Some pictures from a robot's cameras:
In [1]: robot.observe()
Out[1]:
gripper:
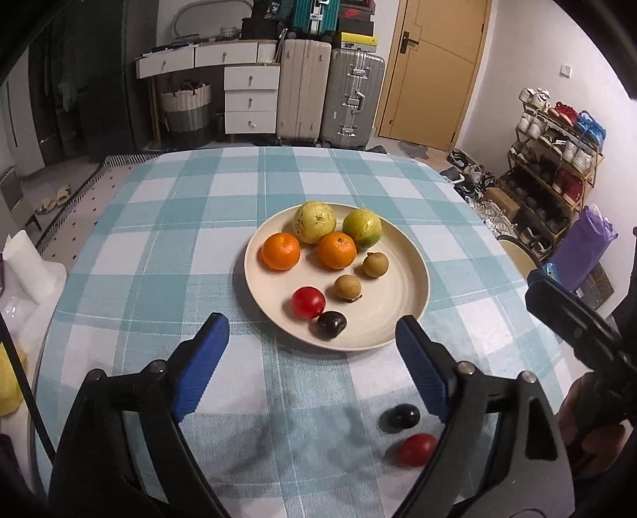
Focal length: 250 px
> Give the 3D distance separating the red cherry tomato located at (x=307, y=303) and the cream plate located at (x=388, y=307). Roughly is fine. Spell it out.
Ninety-one millimetres
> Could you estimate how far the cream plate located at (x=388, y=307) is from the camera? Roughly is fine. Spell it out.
Two hundred forty-four millimetres
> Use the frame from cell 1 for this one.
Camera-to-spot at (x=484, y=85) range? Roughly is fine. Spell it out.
One thousand five hundred twenty-seven millimetres
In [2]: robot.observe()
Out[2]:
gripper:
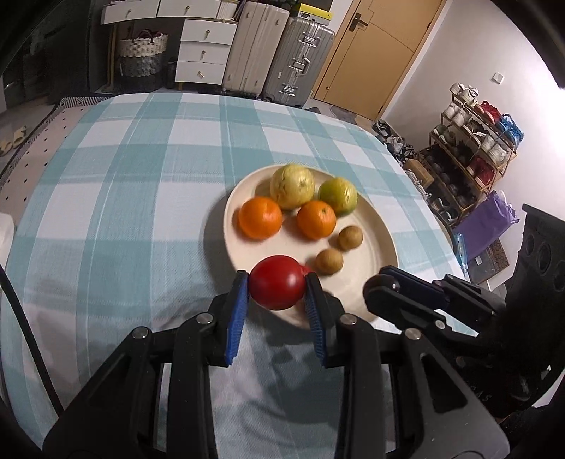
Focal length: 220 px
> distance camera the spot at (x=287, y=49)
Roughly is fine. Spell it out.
One thousand one hundred nineteen millimetres
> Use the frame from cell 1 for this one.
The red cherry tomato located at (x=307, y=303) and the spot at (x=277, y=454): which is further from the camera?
The red cherry tomato located at (x=307, y=303)
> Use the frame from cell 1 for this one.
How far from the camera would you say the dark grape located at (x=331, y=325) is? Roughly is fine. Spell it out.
Two hundred two millimetres
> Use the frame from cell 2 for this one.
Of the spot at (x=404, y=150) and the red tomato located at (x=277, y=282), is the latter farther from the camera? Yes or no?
No
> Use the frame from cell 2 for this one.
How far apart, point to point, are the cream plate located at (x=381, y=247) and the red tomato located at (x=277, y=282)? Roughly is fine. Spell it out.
One hundred eighty-seven millimetres
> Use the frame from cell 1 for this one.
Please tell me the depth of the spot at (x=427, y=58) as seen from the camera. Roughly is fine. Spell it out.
One thousand four hundred seventy-nine millimetres
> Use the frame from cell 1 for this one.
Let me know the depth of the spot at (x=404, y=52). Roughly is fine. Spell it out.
One thousand four hundred fifty-eight millimetres
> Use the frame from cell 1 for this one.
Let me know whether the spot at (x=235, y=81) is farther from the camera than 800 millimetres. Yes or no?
Yes
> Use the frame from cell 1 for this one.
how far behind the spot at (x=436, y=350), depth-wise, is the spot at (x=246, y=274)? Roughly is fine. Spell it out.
One hundred forty-three millimetres
